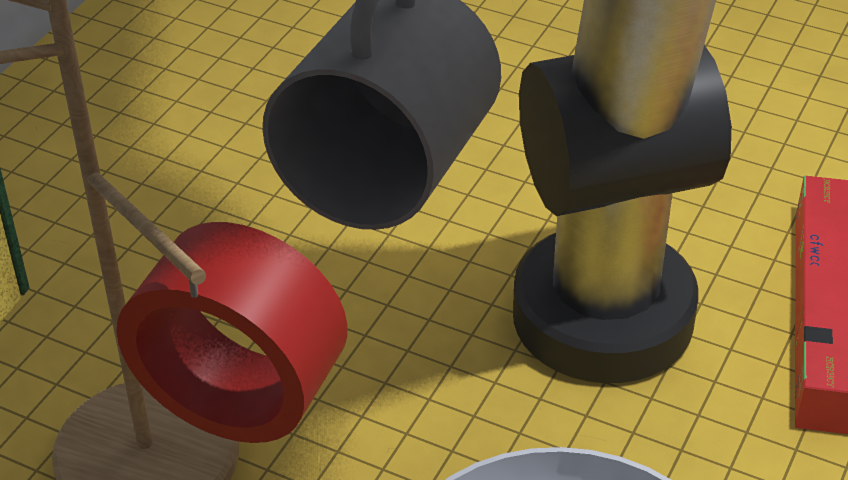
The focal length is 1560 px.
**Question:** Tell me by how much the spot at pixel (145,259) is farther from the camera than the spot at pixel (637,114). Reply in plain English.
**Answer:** The depth of the spot at pixel (145,259) exceeds that of the spot at pixel (637,114) by 21.2 cm.

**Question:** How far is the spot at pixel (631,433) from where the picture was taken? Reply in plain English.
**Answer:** The distance between the camera and the spot at pixel (631,433) comes out to 93.7 cm.

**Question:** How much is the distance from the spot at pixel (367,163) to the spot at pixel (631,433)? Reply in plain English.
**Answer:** The vector from the spot at pixel (367,163) to the spot at pixel (631,433) has a length of 24.8 cm.

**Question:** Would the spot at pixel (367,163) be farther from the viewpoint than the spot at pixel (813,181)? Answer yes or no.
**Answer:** No.

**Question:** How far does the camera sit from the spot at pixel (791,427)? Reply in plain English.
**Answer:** From the lens, the spot at pixel (791,427) is about 94.0 cm away.

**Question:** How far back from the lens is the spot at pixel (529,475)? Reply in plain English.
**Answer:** Along the camera's viewing axis, the spot at pixel (529,475) is 84.7 cm out.

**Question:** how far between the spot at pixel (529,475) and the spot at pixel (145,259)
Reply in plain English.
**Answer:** Straight-line distance, the spot at pixel (529,475) to the spot at pixel (145,259): 33.9 cm.

